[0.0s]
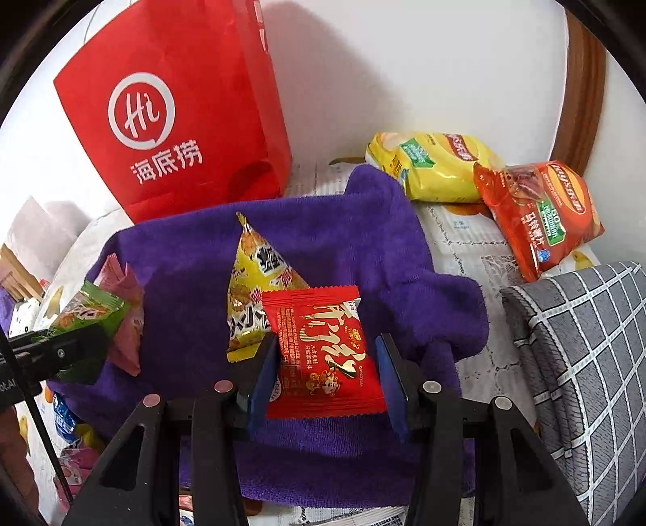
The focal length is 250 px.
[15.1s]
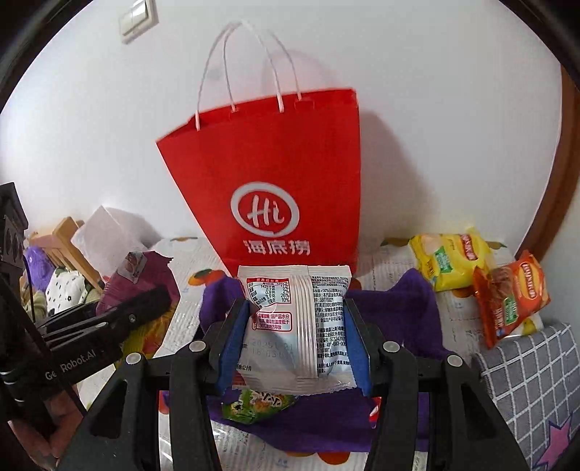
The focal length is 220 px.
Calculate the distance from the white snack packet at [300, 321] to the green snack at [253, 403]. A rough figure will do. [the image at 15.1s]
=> 160 millimeters
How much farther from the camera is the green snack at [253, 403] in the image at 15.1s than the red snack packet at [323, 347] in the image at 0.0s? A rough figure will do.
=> 84 millimeters
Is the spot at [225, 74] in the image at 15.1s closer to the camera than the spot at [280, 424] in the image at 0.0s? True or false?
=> false
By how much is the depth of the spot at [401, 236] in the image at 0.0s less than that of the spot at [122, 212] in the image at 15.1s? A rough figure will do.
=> 320 millimeters
